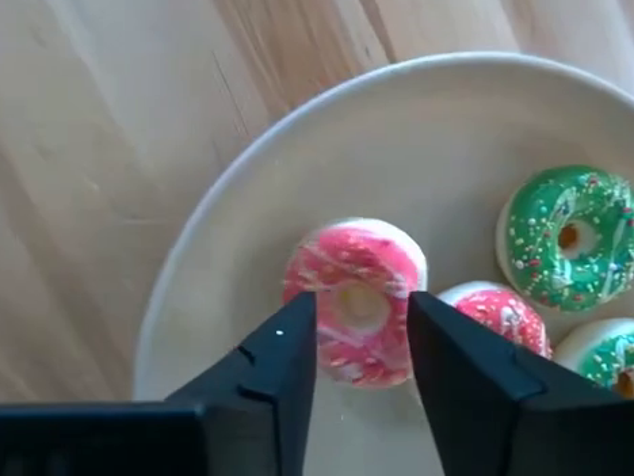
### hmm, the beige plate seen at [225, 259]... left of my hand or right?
left

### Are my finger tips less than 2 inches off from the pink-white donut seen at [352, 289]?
yes

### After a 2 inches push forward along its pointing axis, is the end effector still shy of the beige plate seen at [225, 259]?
no

